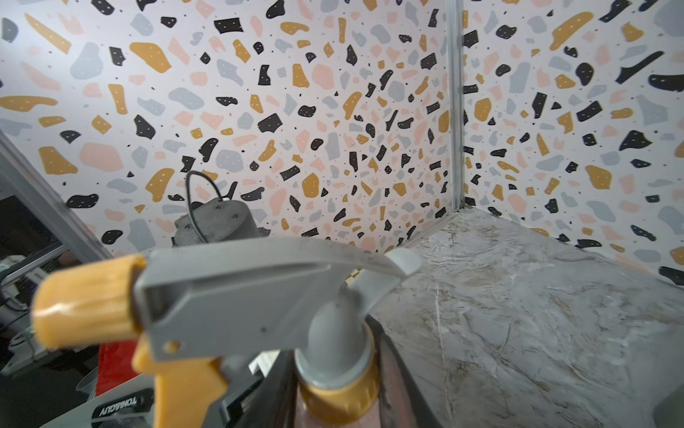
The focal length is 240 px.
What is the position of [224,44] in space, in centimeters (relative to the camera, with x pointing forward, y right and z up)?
(50.2, -23.7, 32.8)

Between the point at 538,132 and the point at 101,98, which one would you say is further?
the point at 538,132

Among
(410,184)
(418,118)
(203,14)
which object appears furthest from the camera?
(410,184)

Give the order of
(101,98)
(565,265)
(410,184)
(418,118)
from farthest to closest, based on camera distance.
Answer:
(410,184) → (418,118) → (565,265) → (101,98)

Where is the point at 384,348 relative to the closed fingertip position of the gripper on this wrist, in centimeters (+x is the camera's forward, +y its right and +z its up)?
(-1.1, 1.6, 0.6)

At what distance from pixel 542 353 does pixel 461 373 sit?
0.159m

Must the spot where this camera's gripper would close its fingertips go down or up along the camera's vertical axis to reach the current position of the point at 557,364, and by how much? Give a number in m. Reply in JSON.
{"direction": "down", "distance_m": 0.213}

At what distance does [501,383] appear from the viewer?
0.446m

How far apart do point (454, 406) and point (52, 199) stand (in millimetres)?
817

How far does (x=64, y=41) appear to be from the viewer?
40.0 cm

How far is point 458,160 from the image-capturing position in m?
0.863

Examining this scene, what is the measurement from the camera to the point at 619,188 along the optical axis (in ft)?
1.765

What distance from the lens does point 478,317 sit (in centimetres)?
55.6

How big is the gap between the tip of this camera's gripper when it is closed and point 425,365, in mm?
515

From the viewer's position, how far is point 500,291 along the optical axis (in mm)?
595

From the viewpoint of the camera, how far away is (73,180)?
453 millimetres

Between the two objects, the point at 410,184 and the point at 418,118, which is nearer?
the point at 418,118

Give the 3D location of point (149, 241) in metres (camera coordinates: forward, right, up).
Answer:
(0.542, -0.426, -0.061)

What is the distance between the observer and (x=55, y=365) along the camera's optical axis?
0.879 metres

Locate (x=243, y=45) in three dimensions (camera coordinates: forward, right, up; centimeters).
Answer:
(51.6, -20.3, 33.6)

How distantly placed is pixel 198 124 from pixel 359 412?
59.2 cm

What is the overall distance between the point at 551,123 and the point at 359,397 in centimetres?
78.6

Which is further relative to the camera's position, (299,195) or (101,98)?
(299,195)

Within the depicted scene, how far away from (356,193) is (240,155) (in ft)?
1.154

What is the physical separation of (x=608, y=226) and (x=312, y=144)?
757mm

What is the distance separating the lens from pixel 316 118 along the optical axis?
2.073 ft

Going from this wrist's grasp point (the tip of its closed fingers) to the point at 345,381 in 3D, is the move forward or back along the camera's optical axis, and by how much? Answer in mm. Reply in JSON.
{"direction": "back", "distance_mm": 19}
